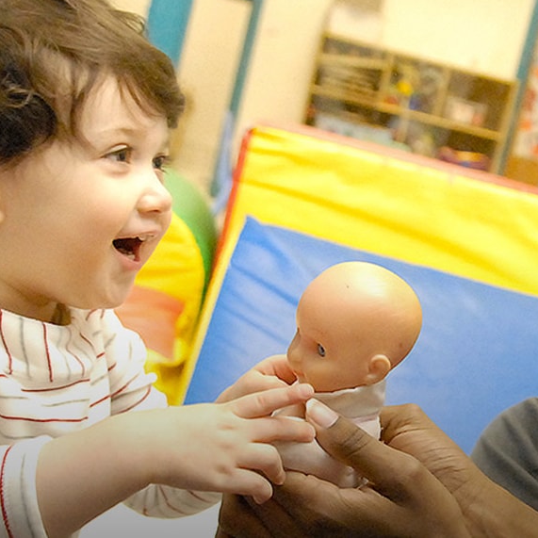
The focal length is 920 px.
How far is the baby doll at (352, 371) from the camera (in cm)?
55.7
